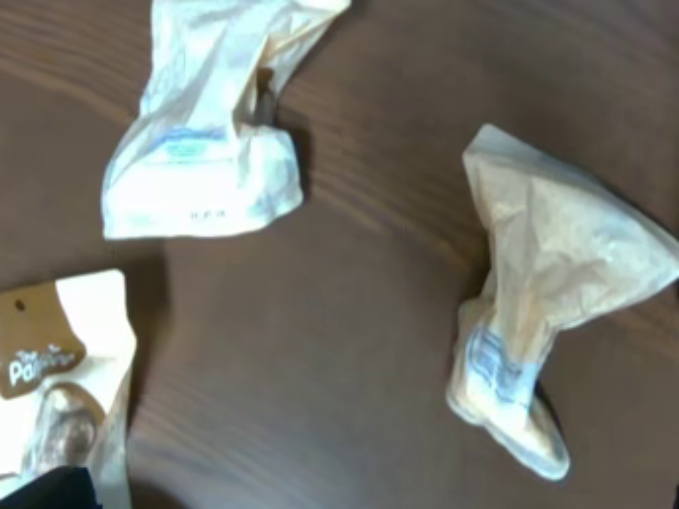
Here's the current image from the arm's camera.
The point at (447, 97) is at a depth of 45.5cm.
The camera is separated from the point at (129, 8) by 48.1cm.
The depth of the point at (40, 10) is 48.2cm.
